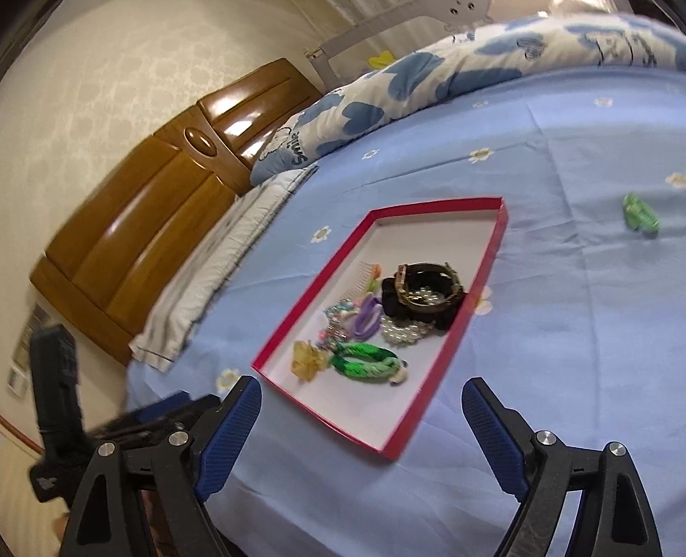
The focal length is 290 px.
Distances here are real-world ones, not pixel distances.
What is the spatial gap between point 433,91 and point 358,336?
0.777m

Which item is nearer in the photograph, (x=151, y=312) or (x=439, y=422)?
(x=439, y=422)

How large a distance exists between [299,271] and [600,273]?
42.5cm

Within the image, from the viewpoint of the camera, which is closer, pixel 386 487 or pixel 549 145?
pixel 386 487

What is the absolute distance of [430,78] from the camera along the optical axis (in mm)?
666

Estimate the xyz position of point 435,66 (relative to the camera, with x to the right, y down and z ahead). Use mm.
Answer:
(261, -649, 653)

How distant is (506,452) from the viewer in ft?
0.207

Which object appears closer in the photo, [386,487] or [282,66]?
[386,487]

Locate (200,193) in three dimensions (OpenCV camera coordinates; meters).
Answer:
(-0.577, -0.352, 1.023)

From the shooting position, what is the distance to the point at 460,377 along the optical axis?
19.7 cm

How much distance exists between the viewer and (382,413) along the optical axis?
0.697ft

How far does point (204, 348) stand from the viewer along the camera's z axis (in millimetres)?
495

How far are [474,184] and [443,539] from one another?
15.96 inches

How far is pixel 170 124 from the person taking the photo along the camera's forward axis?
0.942 meters

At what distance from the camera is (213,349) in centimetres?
46.5

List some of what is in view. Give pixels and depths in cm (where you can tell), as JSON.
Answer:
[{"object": "green hair tie", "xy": [640, 212]}, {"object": "green braided band", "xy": [364, 360]}, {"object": "red-rimmed tray", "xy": [449, 349], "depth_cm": 20.4}, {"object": "gold watch", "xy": [419, 284], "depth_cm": 26.9}, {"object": "wooden headboard", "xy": [167, 205], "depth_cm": 93.1}]

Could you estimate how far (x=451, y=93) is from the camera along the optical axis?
0.673 metres

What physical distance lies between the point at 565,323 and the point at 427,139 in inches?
20.78
